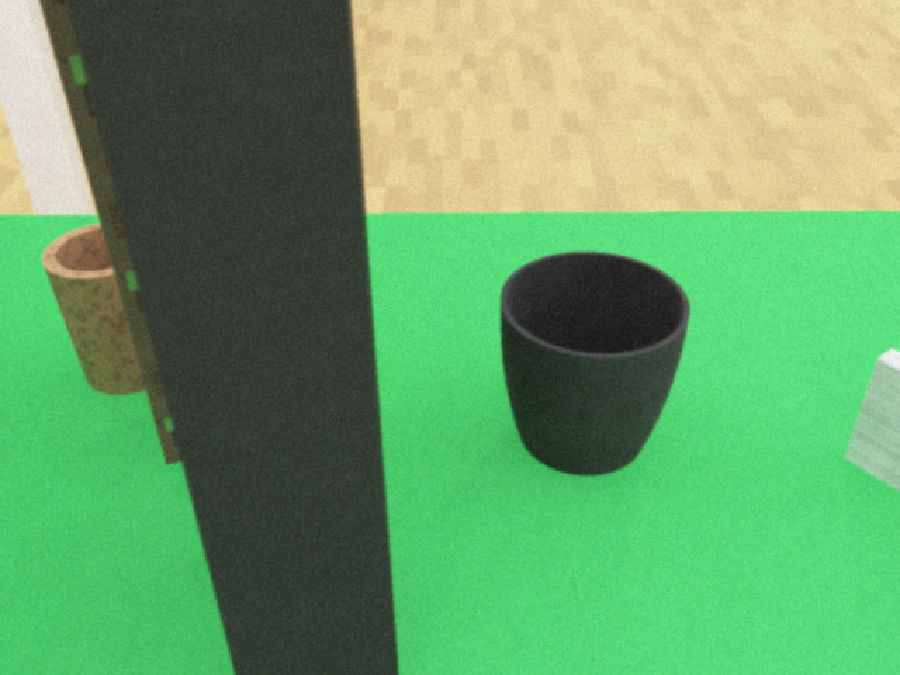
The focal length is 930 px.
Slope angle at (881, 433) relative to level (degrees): 90°
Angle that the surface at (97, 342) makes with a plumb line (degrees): 3°
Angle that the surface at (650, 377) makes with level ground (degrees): 87°
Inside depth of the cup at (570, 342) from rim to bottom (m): 0.06 meters
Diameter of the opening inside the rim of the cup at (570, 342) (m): 0.06 meters
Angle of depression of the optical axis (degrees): 37°
